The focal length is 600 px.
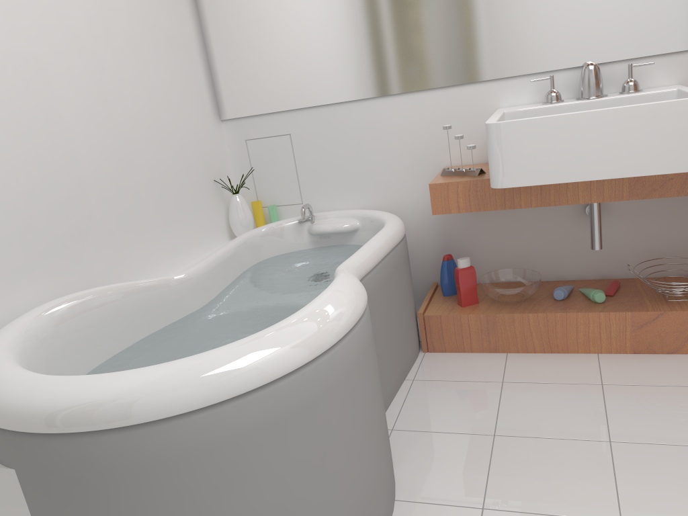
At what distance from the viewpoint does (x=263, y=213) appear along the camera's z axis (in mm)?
2903

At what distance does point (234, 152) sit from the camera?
2.88 metres

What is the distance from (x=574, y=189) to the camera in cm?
210

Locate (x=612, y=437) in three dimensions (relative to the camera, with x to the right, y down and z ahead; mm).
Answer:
(798, 534, 1771)

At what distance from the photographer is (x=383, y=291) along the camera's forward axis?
6.91ft

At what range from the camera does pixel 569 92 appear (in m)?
2.33

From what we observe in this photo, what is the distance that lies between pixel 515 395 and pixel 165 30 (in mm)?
1991

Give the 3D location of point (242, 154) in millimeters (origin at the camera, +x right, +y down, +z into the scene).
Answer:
(-490, -500, 2869)

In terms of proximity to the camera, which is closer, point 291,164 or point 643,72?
point 643,72

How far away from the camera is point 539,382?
2125mm

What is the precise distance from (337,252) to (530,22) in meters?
1.19

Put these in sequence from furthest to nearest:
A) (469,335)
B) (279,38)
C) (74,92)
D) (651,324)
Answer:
(279,38), (469,335), (651,324), (74,92)

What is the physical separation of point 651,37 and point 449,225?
104 cm

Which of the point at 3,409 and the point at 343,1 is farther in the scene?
the point at 343,1

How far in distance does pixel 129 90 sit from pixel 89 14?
0.29 meters

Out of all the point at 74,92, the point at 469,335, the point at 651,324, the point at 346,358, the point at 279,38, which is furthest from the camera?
the point at 279,38

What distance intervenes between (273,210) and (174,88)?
71 centimetres

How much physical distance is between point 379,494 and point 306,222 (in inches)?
57.3

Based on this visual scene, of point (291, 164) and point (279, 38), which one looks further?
point (291, 164)

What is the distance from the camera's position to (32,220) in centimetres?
181

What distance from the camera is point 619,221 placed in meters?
2.42

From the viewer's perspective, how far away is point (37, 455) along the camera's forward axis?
1.15m

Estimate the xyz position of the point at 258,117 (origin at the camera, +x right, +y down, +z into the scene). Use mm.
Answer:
(-400, -657, 2783)
